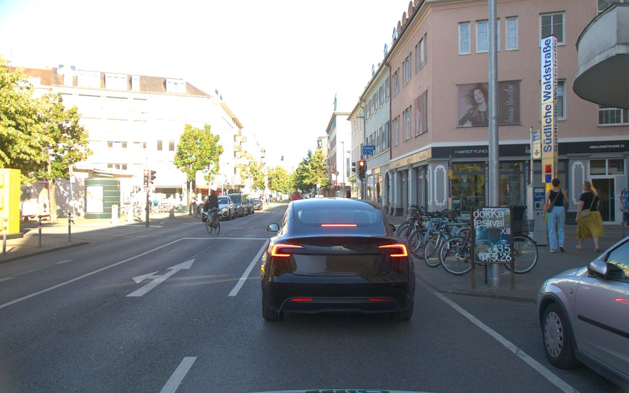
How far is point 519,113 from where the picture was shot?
85.6 feet

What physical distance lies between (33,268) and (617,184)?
24.2 m

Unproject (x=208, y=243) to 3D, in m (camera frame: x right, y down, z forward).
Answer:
(-3.57, 1.54, 16.92)

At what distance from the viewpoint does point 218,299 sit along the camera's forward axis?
7.72 metres

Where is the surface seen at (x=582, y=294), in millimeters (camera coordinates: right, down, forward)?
(2209, 814, 4447)

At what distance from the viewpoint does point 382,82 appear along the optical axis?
144 ft

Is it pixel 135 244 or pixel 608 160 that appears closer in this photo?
pixel 135 244

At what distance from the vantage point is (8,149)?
2021 centimetres

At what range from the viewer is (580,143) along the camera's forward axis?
2514 cm

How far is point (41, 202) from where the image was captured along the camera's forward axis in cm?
3382

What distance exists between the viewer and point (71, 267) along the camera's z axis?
1217 centimetres

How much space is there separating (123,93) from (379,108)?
1914 inches

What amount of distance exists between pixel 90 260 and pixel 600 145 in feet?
73.7

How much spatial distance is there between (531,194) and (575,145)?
40.6 ft

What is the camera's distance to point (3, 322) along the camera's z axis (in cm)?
663

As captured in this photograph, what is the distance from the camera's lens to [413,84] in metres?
32.0

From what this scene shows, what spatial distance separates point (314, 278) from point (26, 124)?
19723 millimetres

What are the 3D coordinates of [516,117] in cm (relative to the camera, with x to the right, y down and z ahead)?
(970, -356, 2610)

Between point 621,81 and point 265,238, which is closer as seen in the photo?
point 621,81

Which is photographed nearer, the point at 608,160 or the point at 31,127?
the point at 31,127

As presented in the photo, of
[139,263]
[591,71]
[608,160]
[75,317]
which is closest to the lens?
[75,317]

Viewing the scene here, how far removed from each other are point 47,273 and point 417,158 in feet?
75.6

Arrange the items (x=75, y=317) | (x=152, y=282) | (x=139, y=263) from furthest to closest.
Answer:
(x=139, y=263) > (x=152, y=282) > (x=75, y=317)
